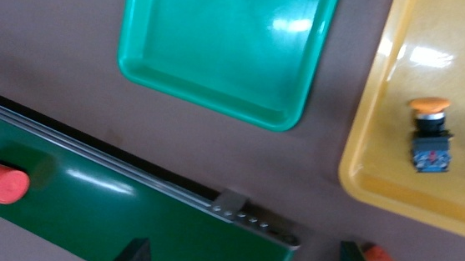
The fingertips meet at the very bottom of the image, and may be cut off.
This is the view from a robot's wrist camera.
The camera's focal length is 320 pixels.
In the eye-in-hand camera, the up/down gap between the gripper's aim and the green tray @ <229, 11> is 7.0 inches up.
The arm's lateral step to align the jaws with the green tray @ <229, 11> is 1.4 inches left.
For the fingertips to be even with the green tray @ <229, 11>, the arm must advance 10.0 inches.
